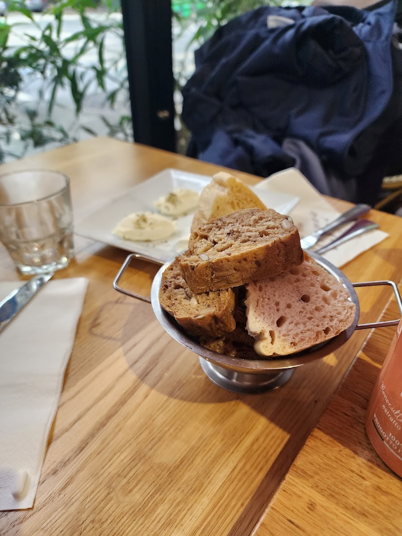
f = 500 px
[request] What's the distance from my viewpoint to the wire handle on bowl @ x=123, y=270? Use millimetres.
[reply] Roughly 383 mm.
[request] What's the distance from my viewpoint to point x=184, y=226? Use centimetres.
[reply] Depth: 53.9 cm.
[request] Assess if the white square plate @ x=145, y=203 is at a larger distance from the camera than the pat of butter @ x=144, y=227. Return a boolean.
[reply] true
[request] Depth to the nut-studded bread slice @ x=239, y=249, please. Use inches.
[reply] It's roughly 13.4 in from the lens.
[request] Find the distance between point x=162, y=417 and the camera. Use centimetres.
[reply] About 34.8 cm from the camera.
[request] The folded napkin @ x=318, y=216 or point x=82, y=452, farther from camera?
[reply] The folded napkin @ x=318, y=216 is more distant.
